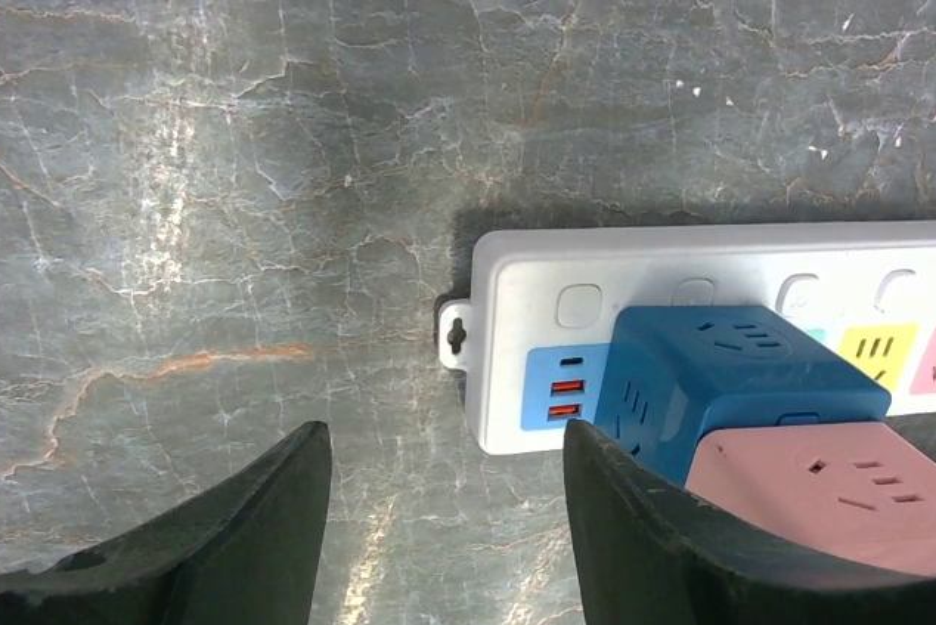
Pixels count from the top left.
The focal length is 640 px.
How far ahead of the fingertips, along the gripper's axis, is the white power strip (meters)?
Answer:
0.087 meters
What is the Euclidean distance from the gripper fingertips to the blue cube (meters)?
Answer:
0.080 meters
The white power strip: left or right of the hand?
Answer:
Right
